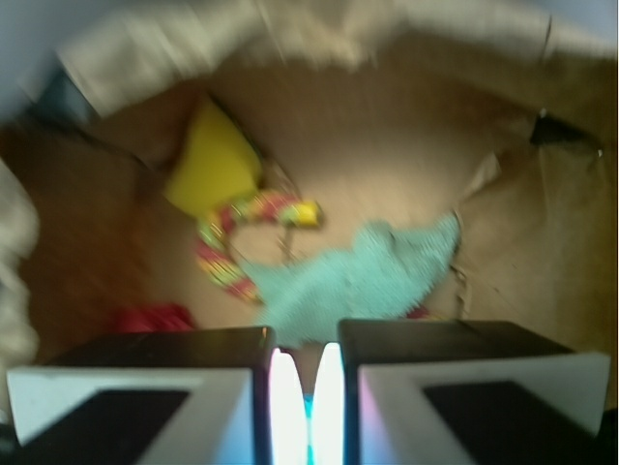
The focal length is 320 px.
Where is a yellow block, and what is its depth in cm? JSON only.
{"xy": [220, 169], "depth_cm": 17.9}
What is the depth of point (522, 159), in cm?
16.3
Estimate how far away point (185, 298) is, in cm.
19.4
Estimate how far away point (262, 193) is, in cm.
18.6
